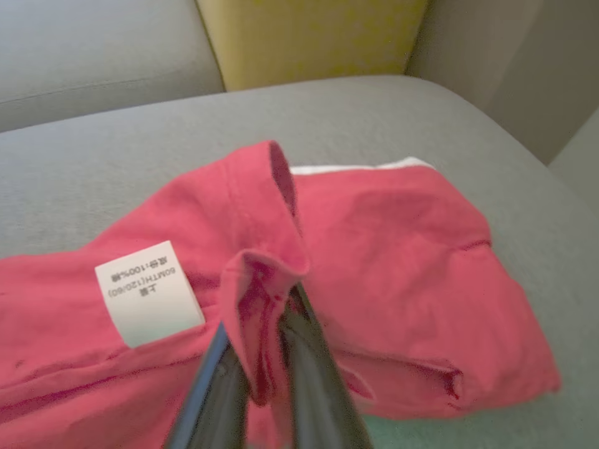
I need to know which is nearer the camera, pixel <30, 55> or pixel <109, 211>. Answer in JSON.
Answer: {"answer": "pixel <109, 211>"}
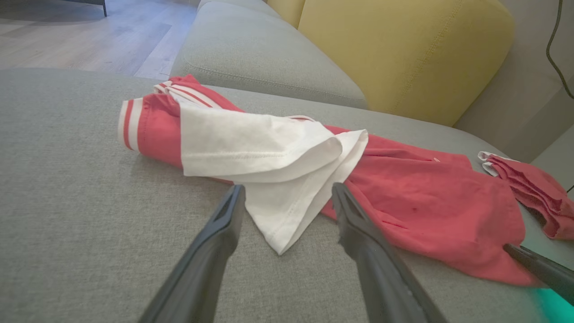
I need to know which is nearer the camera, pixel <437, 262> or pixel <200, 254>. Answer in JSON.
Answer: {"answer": "pixel <200, 254>"}
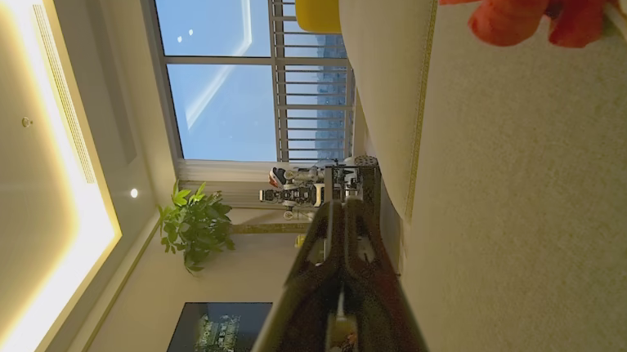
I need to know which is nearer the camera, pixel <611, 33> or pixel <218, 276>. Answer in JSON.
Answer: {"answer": "pixel <611, 33>"}
